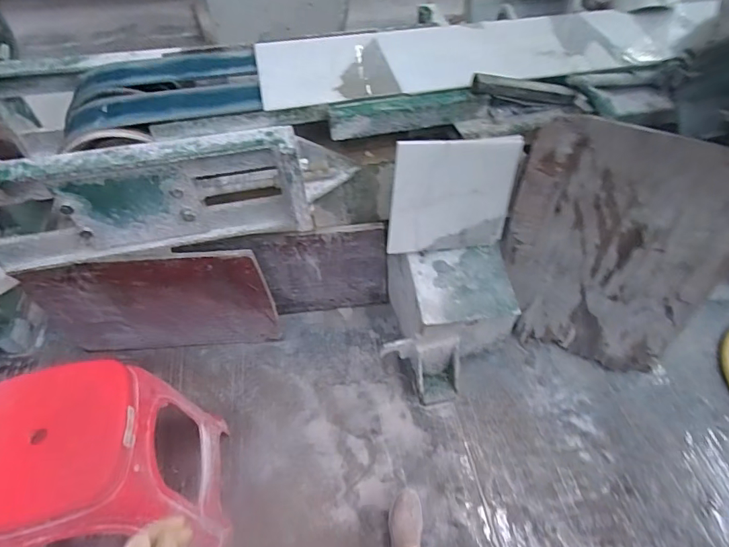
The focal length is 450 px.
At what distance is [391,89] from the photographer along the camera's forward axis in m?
1.01

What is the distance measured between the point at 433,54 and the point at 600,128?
1.469ft

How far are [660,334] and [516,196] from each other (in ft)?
1.94

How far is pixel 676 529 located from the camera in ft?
3.60

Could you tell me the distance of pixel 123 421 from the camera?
885 mm

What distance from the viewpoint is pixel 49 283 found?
1273mm

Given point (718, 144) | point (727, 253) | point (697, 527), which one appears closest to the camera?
point (718, 144)

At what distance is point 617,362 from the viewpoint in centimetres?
132.6

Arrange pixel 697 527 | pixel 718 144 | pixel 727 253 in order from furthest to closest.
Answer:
pixel 697 527
pixel 727 253
pixel 718 144

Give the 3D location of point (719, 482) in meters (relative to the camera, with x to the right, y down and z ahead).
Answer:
(0.991, 0.583, 1.148)

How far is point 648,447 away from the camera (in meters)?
1.21

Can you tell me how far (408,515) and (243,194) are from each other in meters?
0.87

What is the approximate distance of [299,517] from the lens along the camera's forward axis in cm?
114.8

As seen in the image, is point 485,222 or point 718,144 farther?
point 485,222

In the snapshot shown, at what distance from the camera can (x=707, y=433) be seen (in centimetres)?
124.2

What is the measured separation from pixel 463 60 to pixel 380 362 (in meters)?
0.90

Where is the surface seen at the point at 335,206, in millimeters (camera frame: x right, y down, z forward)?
(-71, -175, 1181)

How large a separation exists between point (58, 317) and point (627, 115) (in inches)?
64.65

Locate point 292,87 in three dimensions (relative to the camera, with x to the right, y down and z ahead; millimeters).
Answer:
(-157, -417, 1023)

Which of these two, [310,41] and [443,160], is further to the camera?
[310,41]

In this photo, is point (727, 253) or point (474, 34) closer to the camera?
point (727, 253)

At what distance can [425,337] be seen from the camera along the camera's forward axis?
1.16 m

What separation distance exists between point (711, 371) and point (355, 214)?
4.072ft
